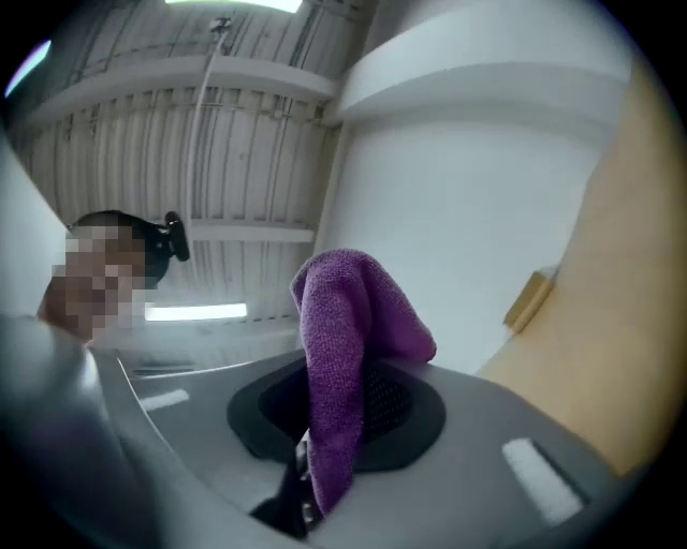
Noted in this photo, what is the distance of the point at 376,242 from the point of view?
1.210 meters

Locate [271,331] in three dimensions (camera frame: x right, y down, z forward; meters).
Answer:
(-1.090, 1.010, 2.370)

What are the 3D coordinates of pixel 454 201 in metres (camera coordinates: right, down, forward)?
(0.585, -0.343, 0.702)

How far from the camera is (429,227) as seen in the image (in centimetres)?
84.0

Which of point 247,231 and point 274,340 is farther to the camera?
point 274,340

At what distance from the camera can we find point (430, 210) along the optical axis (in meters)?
0.824

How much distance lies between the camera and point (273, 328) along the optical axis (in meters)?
2.432

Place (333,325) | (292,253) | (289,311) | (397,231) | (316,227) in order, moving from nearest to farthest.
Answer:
(333,325), (397,231), (316,227), (292,253), (289,311)

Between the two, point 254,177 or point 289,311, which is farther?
point 289,311

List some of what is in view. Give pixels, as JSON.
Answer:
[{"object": "cloth", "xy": [345, 321]}]

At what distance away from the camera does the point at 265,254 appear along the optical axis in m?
1.987

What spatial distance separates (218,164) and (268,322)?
2.302m

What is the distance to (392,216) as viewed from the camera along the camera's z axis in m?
1.063

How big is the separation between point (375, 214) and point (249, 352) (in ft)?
10.349

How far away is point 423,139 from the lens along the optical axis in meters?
0.777

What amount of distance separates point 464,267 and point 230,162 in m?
2.114

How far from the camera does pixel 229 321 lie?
2.185 m

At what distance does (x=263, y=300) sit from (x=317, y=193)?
5.574 ft
